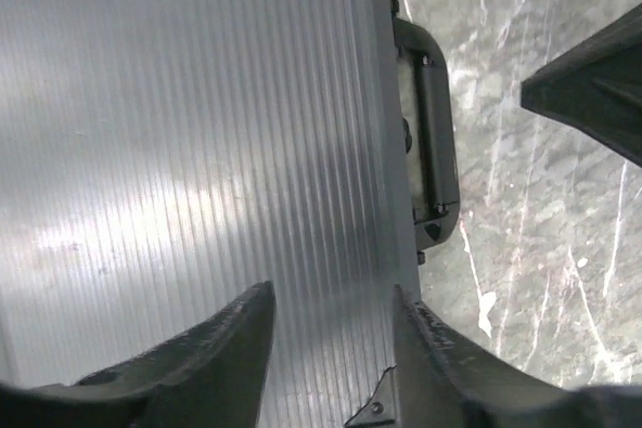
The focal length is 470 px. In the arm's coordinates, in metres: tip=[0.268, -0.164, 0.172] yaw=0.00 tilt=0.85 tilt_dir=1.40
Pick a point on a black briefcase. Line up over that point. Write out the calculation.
Black briefcase: pixel (164, 139)
Where the gripper would land: (310, 269)
Error right in the picture ~ -0.065 m
Error up in the picture ~ 0.057 m
Picture right, in the arm's axes = (cos(yaw), sin(yaw)) = (cos(0.00), sin(0.00)) = (1.000, 0.000)
Picture up, in the arm's axes = (-sin(yaw), cos(yaw)) = (0.000, 1.000)
Move = error right * picture right + error up * picture up = -0.065 * (1.000, 0.000) + 0.057 * (0.000, 1.000) = (-0.065, 0.057) m
Target = tip + move = (0.268, -0.164) + (-0.065, 0.057) = (0.203, -0.107) m
Length of the move = sqrt((-0.065)**2 + 0.057**2) = 0.086 m
Already lined up (within 0.02 m)? 0.086 >= 0.02, so no
